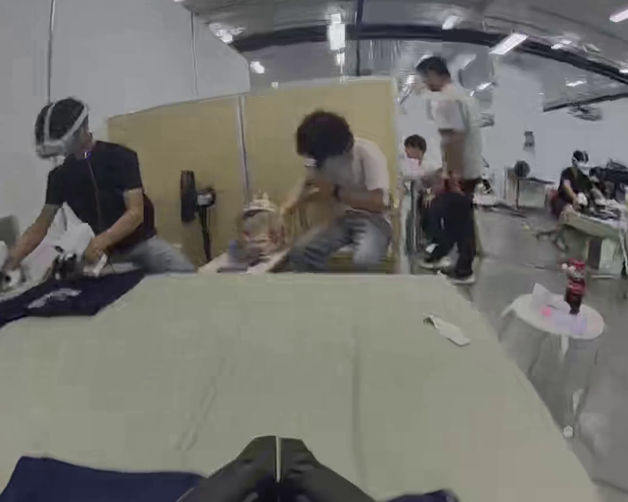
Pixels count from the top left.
Distance of pixel (512, 399) from the lens in inches? Use a full sentence.
In this image, the depth of pixel (512, 399) is roughly 19.1 inches.
Pixel (431, 463) or pixel (532, 272), farther from camera? Use a full sentence.
Of pixel (431, 463) and pixel (532, 272), the more remote from the camera is pixel (532, 272).
Work out how far pixel (393, 199) is from the camera's viewpoint. [inches] Use a full sentence.
Along the camera's viewing axis, pixel (393, 199) is 68.3 inches out.
Roughly how far is pixel (413, 406) from pixel (370, 479) in the actual scene in inches? Use a full sentence.
Measured in 3D, the distance from pixel (413, 406) to pixel (370, 479) is 6.7 inches.
What's the z-distance of pixel (370, 479) from the camera in inches? Use a full sentence.
Pixel (370, 479) lies at roughly 13.8 inches from the camera.
Is pixel (294, 244) nearer to the camera than pixel (413, 406), or the other way round? Use a full sentence.
In the depth comparison of pixel (413, 406) and pixel (294, 244), the closer one is pixel (413, 406).
